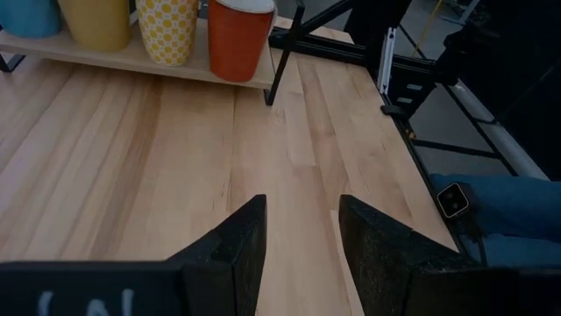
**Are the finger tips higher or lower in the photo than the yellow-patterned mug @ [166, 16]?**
Lower

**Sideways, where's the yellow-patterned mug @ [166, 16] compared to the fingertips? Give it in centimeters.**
16.9 left

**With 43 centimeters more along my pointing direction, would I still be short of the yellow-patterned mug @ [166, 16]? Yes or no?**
No

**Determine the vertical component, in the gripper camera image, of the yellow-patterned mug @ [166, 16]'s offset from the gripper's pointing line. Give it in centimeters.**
11.0 up

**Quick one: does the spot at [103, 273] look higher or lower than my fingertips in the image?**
Lower

